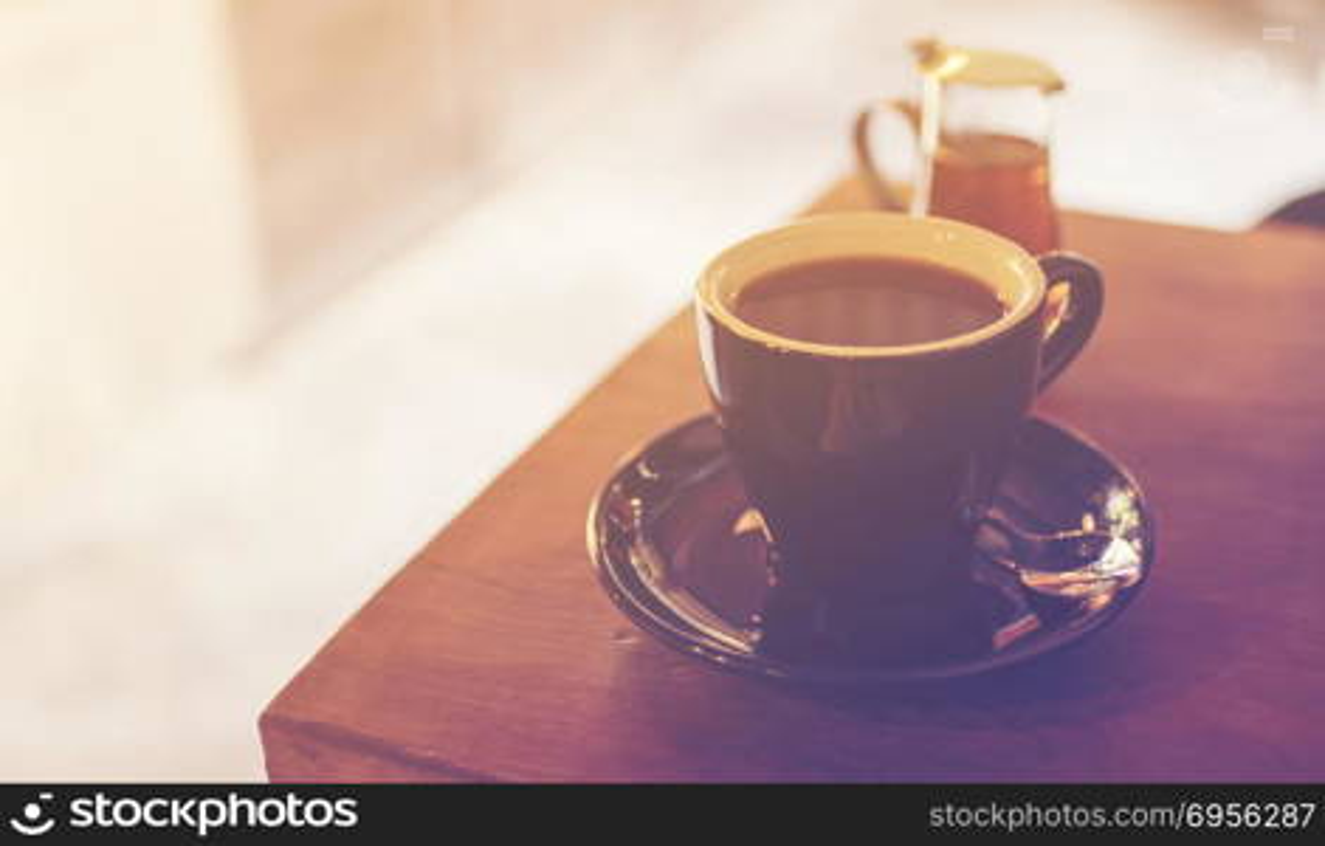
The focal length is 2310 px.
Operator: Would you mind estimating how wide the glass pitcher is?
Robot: 2.9 in
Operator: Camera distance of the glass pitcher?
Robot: 27.7 in
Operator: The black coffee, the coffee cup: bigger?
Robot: the coffee cup
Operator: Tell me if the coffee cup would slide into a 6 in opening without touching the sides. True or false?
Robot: true
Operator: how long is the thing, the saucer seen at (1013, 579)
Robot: 5.8 in
